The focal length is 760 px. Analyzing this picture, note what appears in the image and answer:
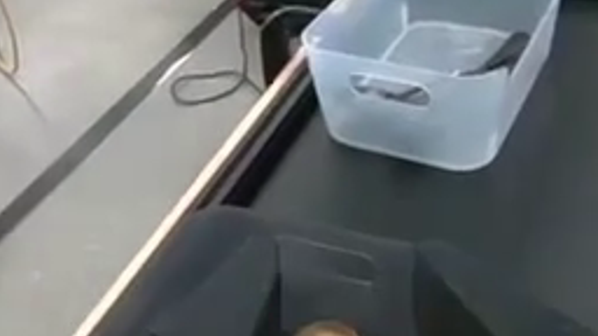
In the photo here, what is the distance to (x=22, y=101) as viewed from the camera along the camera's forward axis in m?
2.169

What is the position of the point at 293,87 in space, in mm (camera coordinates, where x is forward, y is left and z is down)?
(571, 5, -61)

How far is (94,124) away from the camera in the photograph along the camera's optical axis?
202.4 centimetres

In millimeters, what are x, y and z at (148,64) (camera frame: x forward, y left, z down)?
(2233, 451, -310)

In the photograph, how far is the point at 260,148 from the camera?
530 mm

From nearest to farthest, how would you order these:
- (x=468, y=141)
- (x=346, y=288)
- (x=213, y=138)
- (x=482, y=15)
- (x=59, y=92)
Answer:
(x=346, y=288)
(x=468, y=141)
(x=482, y=15)
(x=213, y=138)
(x=59, y=92)

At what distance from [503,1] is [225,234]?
1.096 feet

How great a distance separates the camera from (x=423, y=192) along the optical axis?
492 millimetres

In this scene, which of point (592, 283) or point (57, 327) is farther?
point (57, 327)

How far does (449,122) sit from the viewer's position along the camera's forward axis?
18.88 inches

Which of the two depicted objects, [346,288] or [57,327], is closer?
[346,288]

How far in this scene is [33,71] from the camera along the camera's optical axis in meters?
2.288

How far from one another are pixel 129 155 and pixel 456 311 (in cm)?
187.1

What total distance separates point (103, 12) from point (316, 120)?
2128 millimetres

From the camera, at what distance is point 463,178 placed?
0.497 m

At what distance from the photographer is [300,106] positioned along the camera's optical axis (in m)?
0.566

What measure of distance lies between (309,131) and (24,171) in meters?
1.526

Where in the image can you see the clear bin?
[442, 43]
